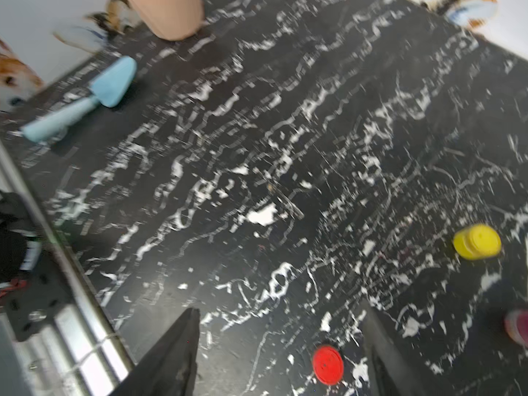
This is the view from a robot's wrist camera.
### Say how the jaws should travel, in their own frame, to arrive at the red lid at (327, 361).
right 4.8 centimetres, down 19.5 centimetres, forward 9.3 centimetres

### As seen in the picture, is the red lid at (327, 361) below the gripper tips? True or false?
true

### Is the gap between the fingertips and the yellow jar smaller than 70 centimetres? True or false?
true

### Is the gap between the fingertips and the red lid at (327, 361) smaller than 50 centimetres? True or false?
true

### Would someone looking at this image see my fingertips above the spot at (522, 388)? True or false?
true

